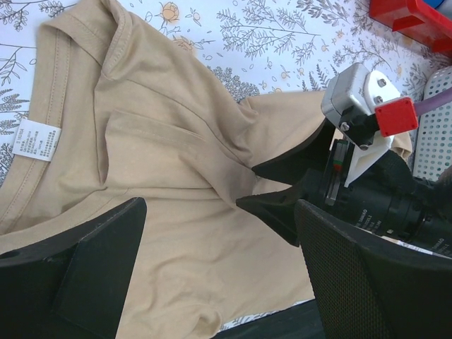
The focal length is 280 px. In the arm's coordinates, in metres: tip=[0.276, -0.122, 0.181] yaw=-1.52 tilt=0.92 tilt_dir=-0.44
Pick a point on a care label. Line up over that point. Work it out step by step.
Care label: pixel (37, 139)
Going straight down, the gripper lands at: (138, 177)
Error right in the picture ≈ -0.085 m
Error up in the picture ≈ 0.036 m
Picture right, in the arm's axes = (cos(yaw), sin(yaw)) = (cos(-1.52), sin(-1.52)) = (0.051, -0.999)
Picture up, in the arm's axes = (-sin(yaw), cos(yaw)) = (0.999, 0.051)
Move = error right × picture right + error up × picture up = -0.085 × (0.051, -0.999) + 0.036 × (0.999, 0.051) = (0.032, 0.087) m
New position = tip + move = (0.276, -0.122) + (0.032, 0.087) = (0.308, -0.035) m
Distance to move = √(0.032² + 0.087²) = 0.093 m
Already lined up (within 0.02 m)? 0.093 ≥ 0.02, so no
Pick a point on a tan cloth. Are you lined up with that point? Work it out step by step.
Tan cloth: pixel (156, 131)
Going straight down, the gripper lands at: (138, 177)
Error right in the picture ≈ 0.019 m
Error up in the picture ≈ 0.046 m
Picture right, in the arm's axes = (cos(yaw), sin(yaw)) = (cos(-1.52), sin(-1.52)) = (0.051, -0.999)
Picture up, in the arm's axes = (-sin(yaw), cos(yaw)) = (0.999, 0.051)
Move = error right × picture right + error up × picture up = 0.019 × (0.051, -0.999) + 0.046 × (0.999, 0.051) = (0.047, -0.017) m
New position = tip + move = (0.276, -0.122) + (0.047, -0.017) = (0.323, -0.139) m
Distance to move = √(0.047² + (-0.017)²) = 0.050 m
Lined up (within 0.02 m)? 0.050 ≥ 0.02, so no
